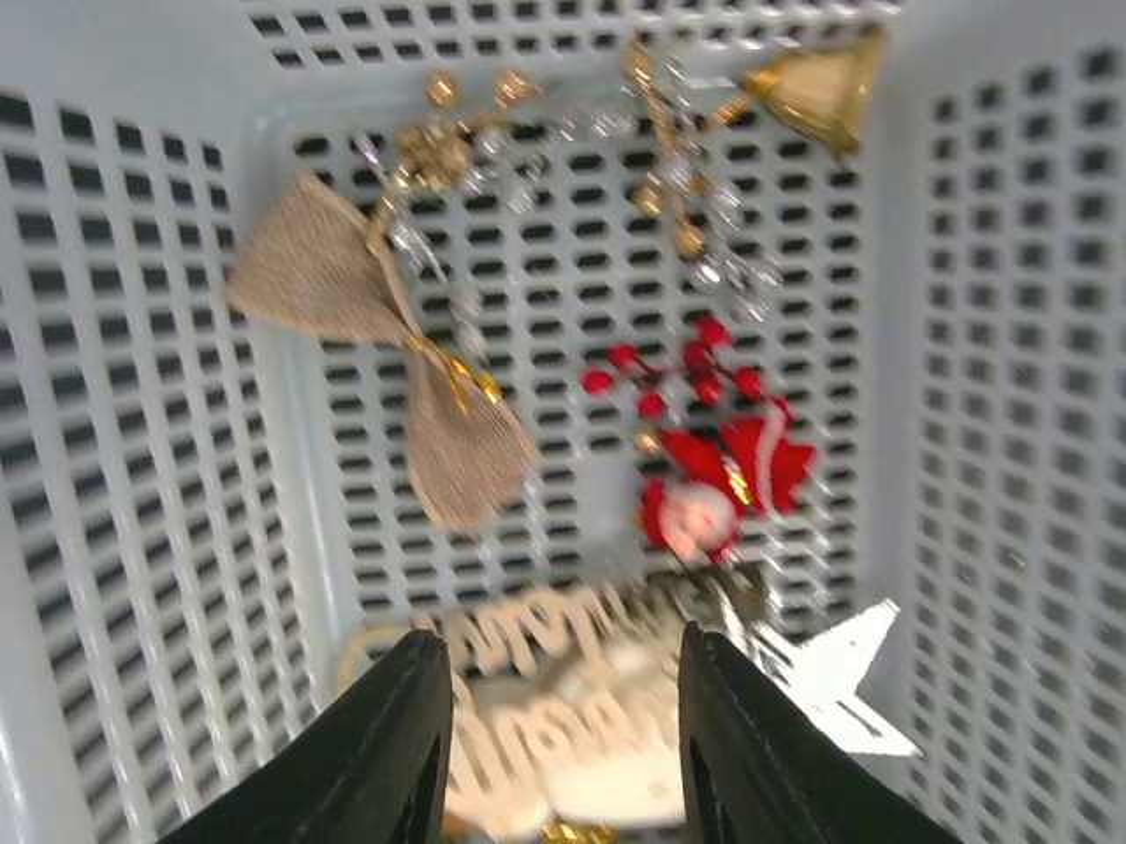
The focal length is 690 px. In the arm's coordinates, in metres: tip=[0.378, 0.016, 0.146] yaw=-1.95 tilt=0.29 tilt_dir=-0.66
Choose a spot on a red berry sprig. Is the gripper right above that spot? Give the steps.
Red berry sprig: pixel (701, 368)
Going straight down, the gripper lands at: (541, 463)
Gap right in the image ≈ 0.050 m
Gap up in the image ≈ 0.029 m
Image right, in the arm's axes = (cos(yaw), sin(yaw)) = (cos(-1.95), sin(-1.95)) = (-0.370, -0.929)
Image up, in the arm's axes = (-sin(yaw), cos(yaw)) = (0.929, -0.370)
Move = gap right × image right + gap up × image up = 0.050 × (-0.370, -0.929) + 0.029 × (0.929, -0.370) = (0.008, -0.057) m
Goal = tip + move = (0.378, 0.016) + (0.008, -0.057) = (0.386, -0.041) m
Length of the move = √(0.008² + (-0.057)²) = 0.058 m
Lined up (within 0.02 m)? 0.058 ≥ 0.02, so no
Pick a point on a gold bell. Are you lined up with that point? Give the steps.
Gold bell: pixel (818, 92)
Going straight down, the gripper lands at: (541, 463)
Gap right in the image ≈ 0.074 m
Gap up in the image ≈ 0.105 m
Image right, in the arm's axes = (cos(yaw), sin(yaw)) = (cos(-1.95), sin(-1.95)) = (-0.370, -0.929)
Image up, in the arm's axes = (-sin(yaw), cos(yaw)) = (0.929, -0.370)
Move = gap right × image right + gap up × image up = 0.074 × (-0.370, -0.929) + 0.105 × (0.929, -0.370) = (0.070, -0.108) m
Goal = tip + move = (0.378, 0.016) + (0.070, -0.108) = (0.448, -0.092) m
Length of the move = √(0.070² + (-0.108)²) = 0.129 m
Lined up (within 0.02 m)? 0.129 ≥ 0.02, so no
